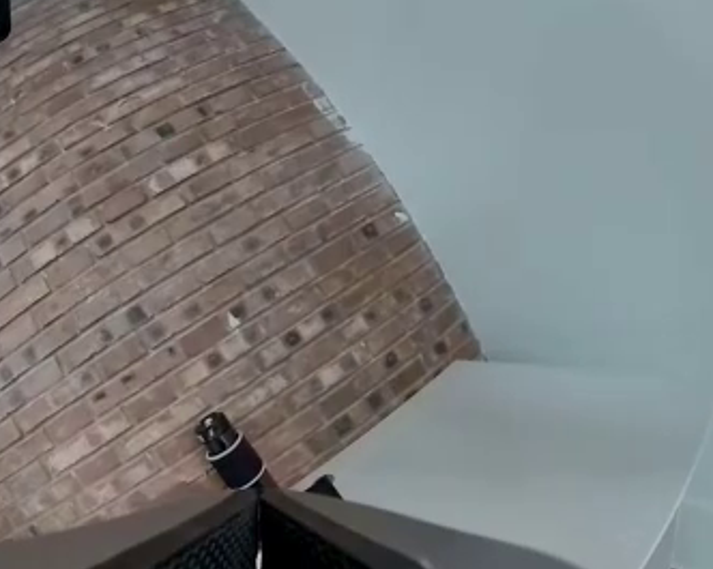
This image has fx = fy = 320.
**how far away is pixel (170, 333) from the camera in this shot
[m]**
0.598 m

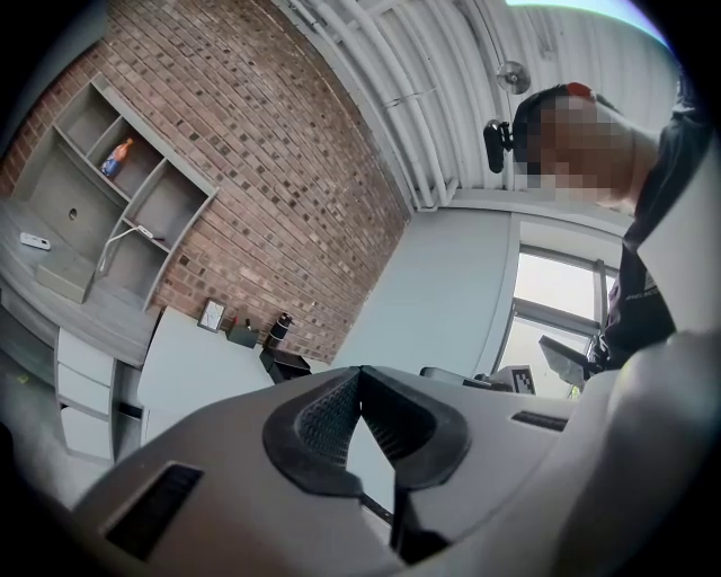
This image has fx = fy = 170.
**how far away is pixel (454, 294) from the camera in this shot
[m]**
1.243 m

